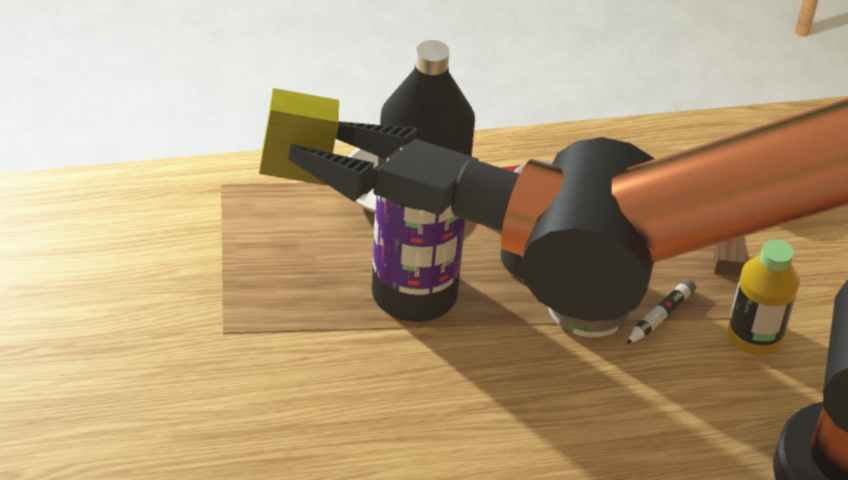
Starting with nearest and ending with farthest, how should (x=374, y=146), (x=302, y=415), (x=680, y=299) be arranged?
(x=374, y=146)
(x=302, y=415)
(x=680, y=299)

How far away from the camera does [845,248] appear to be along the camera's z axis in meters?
1.908

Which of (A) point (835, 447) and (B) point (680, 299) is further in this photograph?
(B) point (680, 299)

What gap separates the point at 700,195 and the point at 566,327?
1.293ft

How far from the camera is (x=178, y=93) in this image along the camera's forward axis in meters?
3.124

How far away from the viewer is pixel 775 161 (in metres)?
1.396

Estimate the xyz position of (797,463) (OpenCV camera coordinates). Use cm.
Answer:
(34.2, 20.5, 165.5)

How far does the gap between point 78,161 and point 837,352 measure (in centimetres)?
173.6

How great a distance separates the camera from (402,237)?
67.67 inches

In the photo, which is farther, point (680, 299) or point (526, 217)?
point (680, 299)

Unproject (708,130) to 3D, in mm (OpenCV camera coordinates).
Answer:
(320, -123, 2030)

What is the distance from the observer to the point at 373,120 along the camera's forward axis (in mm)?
3102

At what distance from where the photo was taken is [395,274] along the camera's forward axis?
1.758m

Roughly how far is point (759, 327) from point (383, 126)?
17.26 inches

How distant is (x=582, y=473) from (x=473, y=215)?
308 mm

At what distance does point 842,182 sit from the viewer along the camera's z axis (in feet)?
4.534

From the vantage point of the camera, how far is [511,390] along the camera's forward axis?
68.64 inches
